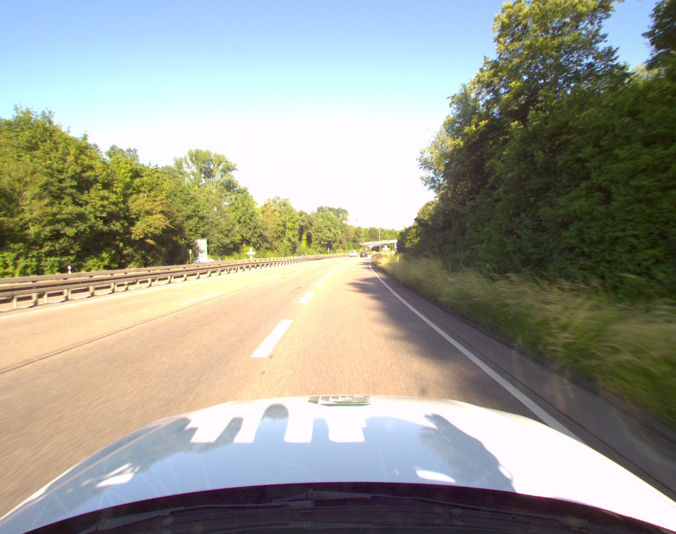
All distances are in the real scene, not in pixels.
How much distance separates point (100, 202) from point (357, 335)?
37.9 meters

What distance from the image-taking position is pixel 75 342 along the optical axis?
22.1 feet

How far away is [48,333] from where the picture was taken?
756 centimetres

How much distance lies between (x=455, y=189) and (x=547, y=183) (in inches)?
598

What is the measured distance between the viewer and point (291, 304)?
11570 millimetres

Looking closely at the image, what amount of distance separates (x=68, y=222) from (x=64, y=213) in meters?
1.74

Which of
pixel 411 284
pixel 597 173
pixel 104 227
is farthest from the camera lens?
pixel 104 227

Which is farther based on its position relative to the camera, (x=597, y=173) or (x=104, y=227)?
(x=104, y=227)

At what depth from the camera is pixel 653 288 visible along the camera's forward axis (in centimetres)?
758

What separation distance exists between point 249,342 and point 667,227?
840 cm

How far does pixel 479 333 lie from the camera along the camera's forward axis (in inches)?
287

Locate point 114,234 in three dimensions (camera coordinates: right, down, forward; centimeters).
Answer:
(-2393, -344, 4037)

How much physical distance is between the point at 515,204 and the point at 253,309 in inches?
392

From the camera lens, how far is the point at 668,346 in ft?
10.0

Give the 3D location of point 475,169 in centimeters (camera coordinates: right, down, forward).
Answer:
(1024, -718, 2807)

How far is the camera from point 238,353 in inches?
239

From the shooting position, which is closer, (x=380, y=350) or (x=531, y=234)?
(x=380, y=350)

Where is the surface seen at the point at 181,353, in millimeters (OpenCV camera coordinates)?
(-2451, 1334, 5989)

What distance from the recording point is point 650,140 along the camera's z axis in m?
8.21

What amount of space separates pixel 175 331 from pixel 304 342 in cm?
292

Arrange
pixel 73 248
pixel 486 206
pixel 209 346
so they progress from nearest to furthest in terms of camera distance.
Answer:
1. pixel 209 346
2. pixel 486 206
3. pixel 73 248

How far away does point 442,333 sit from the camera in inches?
284

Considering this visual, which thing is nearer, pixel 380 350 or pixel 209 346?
pixel 380 350
